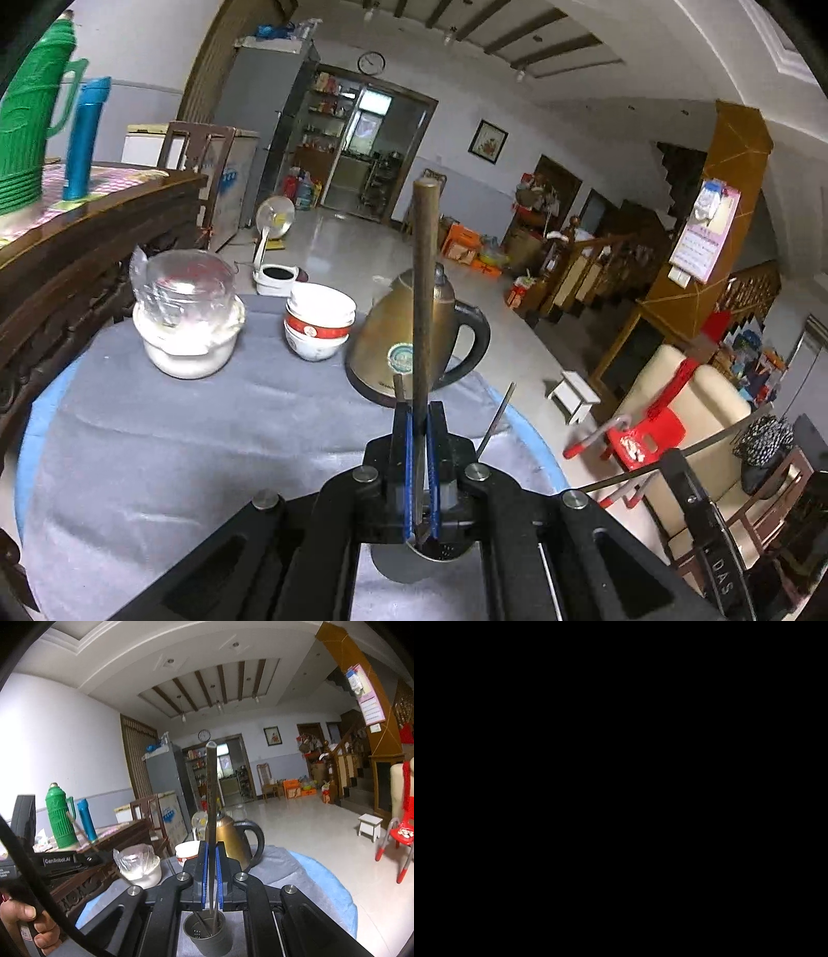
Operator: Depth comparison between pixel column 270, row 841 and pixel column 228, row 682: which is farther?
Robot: pixel column 228, row 682
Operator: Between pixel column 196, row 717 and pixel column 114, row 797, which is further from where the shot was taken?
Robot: pixel column 196, row 717
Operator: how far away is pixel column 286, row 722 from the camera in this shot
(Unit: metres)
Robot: 4.01
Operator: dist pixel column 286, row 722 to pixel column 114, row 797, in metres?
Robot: 4.88
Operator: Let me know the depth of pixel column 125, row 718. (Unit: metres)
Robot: 2.46
